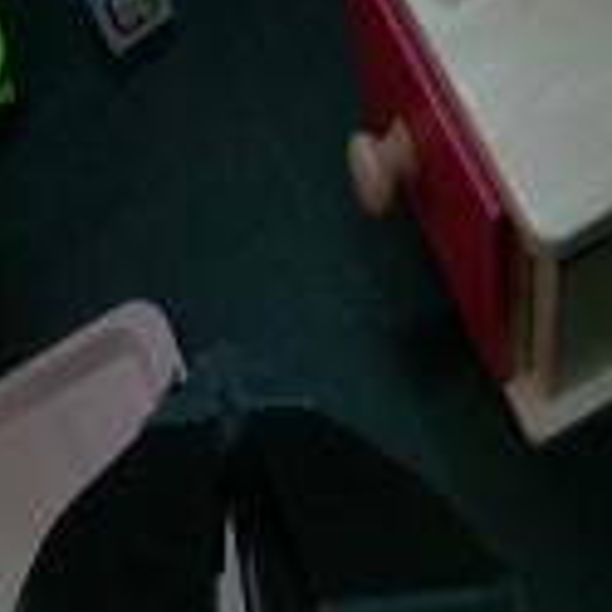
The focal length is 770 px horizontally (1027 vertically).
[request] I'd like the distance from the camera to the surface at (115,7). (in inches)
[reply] 15.0 inches
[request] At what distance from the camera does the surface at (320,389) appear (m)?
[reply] 0.301 meters
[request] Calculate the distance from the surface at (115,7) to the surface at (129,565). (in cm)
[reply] 33.9 centimeters
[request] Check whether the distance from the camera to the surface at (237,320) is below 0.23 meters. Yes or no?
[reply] no
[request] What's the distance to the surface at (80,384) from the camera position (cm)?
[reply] 32.2 centimeters
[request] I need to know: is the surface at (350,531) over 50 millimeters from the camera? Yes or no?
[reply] yes
